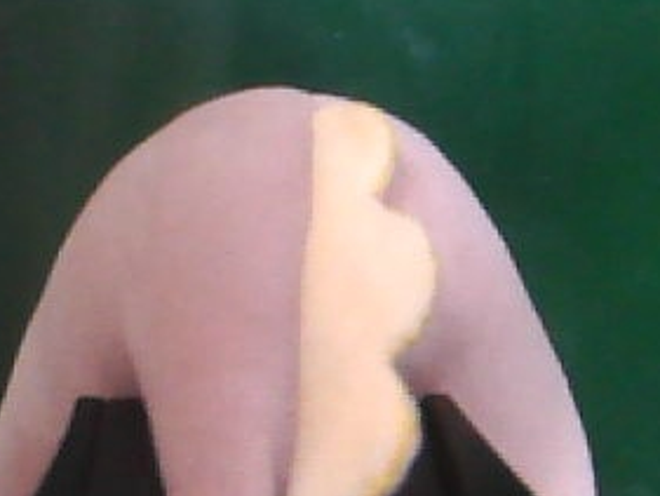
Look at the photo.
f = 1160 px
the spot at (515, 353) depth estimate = 13.4 cm.
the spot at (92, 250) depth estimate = 12.8 cm.
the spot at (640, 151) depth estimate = 17.9 cm.
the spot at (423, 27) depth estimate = 18.4 cm.
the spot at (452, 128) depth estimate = 18.3 cm.
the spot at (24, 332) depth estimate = 18.9 cm.
